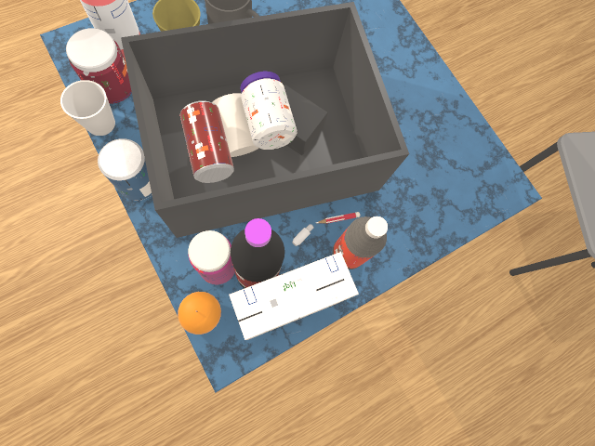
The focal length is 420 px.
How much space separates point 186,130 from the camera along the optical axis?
2.221 feet

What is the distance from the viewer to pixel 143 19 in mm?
879

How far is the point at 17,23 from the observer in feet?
6.019

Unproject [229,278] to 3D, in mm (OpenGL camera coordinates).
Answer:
(-120, -97, -727)

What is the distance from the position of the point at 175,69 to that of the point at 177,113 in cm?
9.2

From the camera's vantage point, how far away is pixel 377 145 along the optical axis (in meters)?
0.752

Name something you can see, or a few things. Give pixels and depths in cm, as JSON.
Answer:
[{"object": "jar", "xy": [211, 256], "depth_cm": 61.1}, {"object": "bottle", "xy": [257, 253], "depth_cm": 51.3}]

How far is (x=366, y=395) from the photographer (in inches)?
61.35

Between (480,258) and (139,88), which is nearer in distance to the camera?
(139,88)

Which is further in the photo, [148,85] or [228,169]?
[148,85]

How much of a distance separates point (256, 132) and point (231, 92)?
20.3cm

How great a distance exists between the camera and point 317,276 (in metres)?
0.563

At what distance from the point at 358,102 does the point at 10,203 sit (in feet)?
4.902

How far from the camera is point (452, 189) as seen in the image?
0.842 meters

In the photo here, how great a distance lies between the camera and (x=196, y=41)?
0.708 m

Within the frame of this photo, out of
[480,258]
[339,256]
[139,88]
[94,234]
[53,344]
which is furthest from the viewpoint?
[480,258]

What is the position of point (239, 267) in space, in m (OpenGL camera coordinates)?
(-0.079, -0.060, -0.563)

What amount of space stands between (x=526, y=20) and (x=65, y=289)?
2473 mm
